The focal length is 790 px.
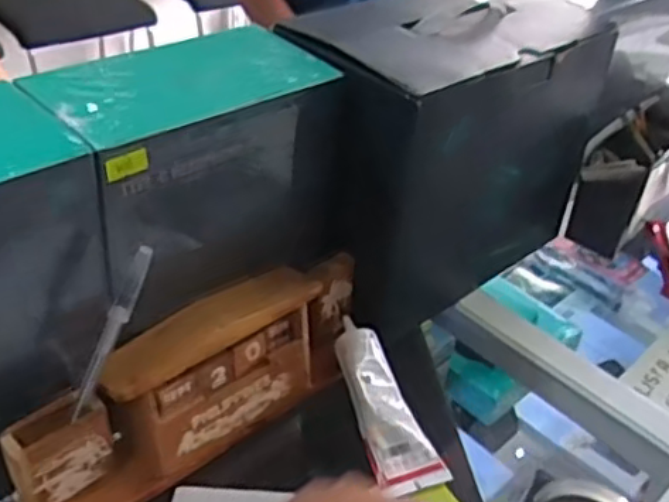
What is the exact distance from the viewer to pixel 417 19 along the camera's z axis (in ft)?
1.692

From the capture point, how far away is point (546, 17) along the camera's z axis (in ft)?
1.849

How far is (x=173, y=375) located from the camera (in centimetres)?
43.7

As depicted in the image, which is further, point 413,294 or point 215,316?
point 413,294

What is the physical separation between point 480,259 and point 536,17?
186mm

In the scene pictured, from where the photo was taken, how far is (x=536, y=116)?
1.743 feet

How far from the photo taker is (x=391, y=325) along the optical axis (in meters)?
0.566

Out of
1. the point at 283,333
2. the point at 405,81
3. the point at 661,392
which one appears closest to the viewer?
the point at 405,81

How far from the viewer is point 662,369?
57.5 cm

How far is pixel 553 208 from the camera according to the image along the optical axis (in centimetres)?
65.3

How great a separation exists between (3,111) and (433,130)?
0.233 meters

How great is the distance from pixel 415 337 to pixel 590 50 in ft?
0.838

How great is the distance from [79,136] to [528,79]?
282 millimetres

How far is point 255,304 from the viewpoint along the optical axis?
469 millimetres

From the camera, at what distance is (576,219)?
25.85 inches

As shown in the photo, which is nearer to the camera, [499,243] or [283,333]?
[283,333]

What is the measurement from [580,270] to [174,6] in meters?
2.134

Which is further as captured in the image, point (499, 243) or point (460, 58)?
point (499, 243)

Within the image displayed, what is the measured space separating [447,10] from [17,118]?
0.945 ft

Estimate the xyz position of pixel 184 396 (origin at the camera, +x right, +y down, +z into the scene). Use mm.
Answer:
(-84, 82, 455)

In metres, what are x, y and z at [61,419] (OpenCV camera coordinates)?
(-0.139, 0.086, 0.419)

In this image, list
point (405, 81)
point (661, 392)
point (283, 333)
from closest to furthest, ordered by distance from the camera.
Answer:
1. point (405, 81)
2. point (283, 333)
3. point (661, 392)

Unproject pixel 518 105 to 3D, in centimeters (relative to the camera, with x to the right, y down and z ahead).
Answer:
(12.1, -9.6, 50.7)
